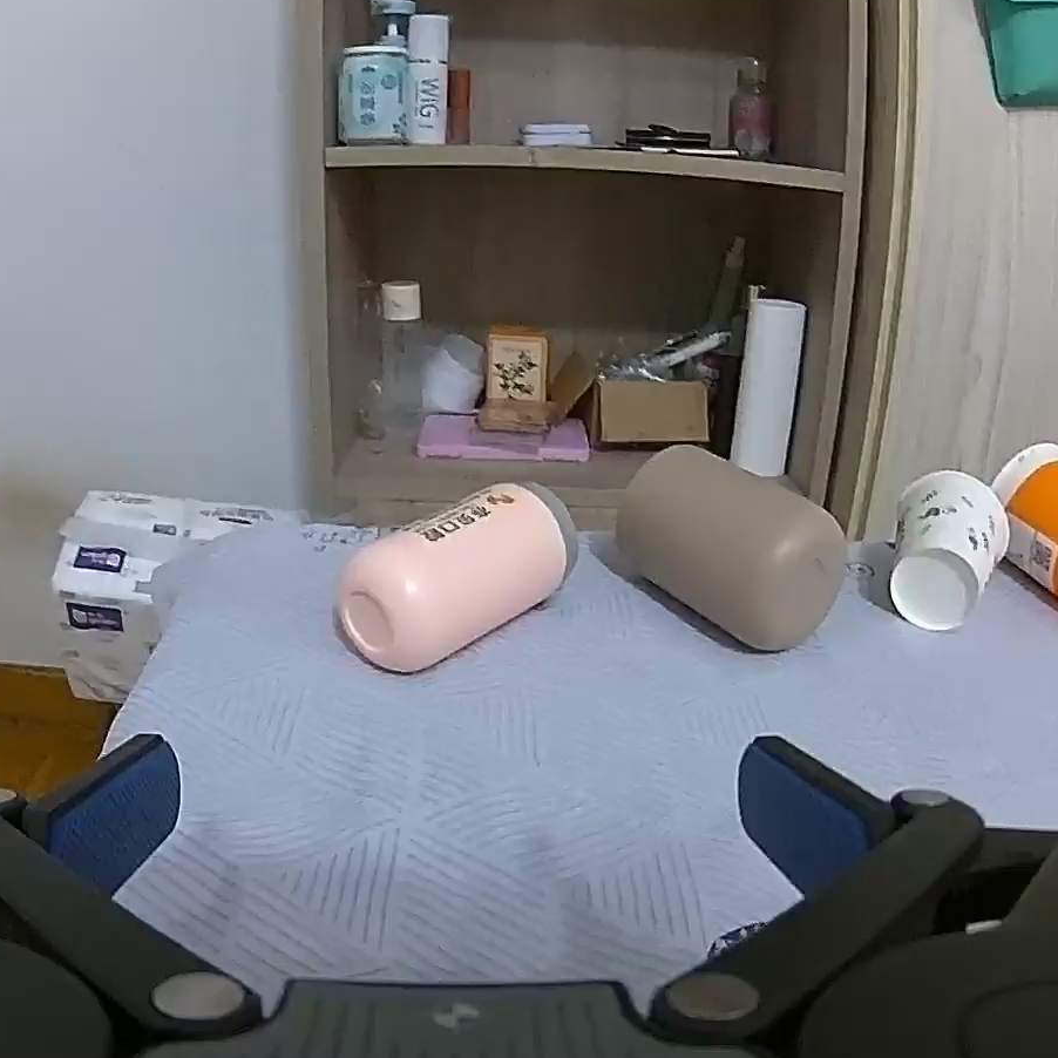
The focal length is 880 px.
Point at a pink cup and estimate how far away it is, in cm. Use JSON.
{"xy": [450, 578], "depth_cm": 37.6}
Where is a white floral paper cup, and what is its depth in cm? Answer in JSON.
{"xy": [945, 549], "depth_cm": 40.2}
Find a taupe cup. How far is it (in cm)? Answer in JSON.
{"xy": [732, 549], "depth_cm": 39.1}
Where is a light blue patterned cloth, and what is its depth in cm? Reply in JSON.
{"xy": [497, 754], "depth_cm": 33.8}
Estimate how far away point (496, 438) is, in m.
0.897
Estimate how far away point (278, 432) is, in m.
1.175
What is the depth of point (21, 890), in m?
0.072
